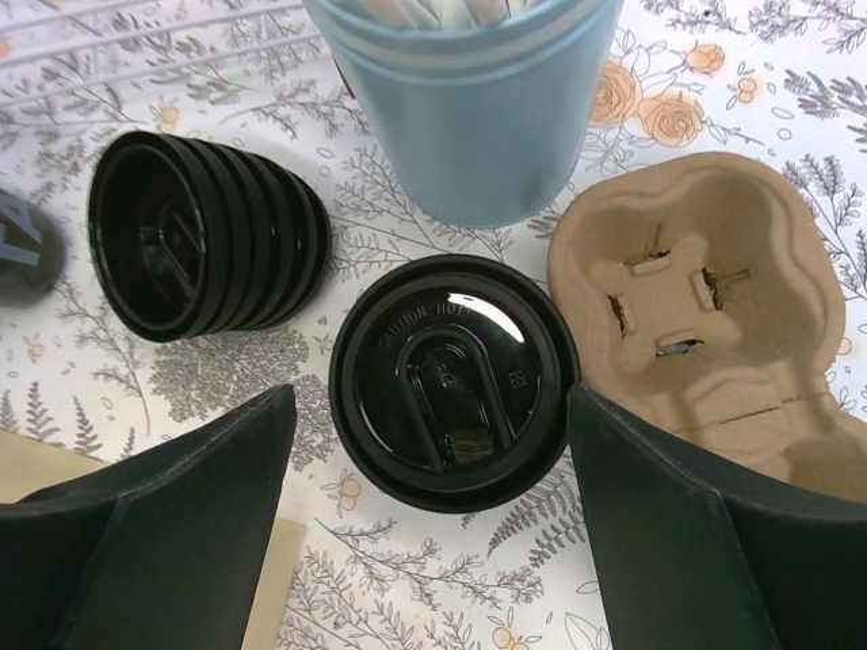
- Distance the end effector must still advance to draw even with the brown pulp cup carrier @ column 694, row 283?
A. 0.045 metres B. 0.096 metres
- B. 0.096 metres
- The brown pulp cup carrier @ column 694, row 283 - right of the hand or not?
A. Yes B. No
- A. Yes
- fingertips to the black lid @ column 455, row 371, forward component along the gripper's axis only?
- 0.022 metres
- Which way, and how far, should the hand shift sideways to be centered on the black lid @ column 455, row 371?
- Right 0.008 metres
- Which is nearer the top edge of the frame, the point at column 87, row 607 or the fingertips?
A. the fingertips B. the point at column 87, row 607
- A. the fingertips
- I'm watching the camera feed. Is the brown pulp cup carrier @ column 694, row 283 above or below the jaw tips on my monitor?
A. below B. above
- B. above
